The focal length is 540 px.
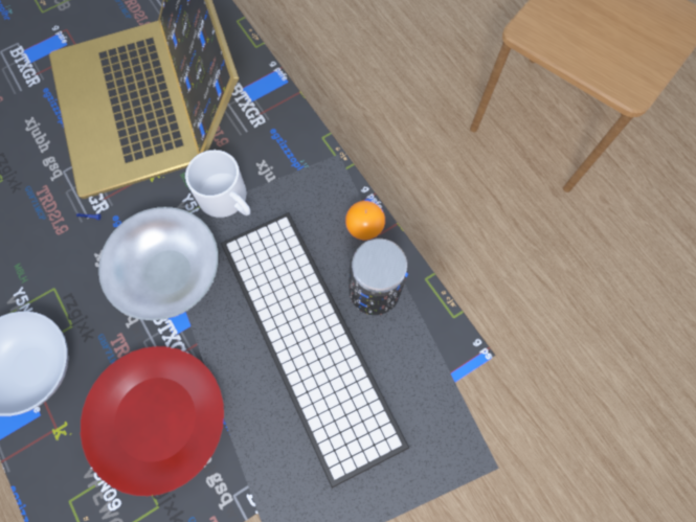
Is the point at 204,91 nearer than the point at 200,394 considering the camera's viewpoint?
No

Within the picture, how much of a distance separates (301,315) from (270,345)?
0.070 metres

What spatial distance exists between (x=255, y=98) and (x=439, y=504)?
3.961 ft

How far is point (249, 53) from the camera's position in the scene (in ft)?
3.529

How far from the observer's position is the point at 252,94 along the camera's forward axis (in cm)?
104.3

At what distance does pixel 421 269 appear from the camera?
925 mm

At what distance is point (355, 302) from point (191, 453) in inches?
13.46

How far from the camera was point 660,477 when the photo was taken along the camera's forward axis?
1.585m

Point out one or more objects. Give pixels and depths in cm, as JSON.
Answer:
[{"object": "mug", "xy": [216, 180], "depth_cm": 97.4}, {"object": "bowl", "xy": [158, 264], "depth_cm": 91.8}, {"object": "plate", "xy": [152, 421], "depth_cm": 82.9}]

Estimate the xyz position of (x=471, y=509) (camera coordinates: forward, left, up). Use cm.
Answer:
(154.7, -34.8, -70.6)

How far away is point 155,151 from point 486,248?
1.172 meters

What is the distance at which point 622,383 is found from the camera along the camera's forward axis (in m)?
1.675

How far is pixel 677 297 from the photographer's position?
1.769 metres

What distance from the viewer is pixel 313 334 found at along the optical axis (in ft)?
2.842

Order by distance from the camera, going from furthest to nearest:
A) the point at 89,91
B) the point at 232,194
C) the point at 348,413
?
1. the point at 89,91
2. the point at 232,194
3. the point at 348,413

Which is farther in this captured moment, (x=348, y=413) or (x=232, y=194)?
(x=232, y=194)

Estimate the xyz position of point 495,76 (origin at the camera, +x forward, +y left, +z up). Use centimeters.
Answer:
(169.2, -44.6, 55.9)

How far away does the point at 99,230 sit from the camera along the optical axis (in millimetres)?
944
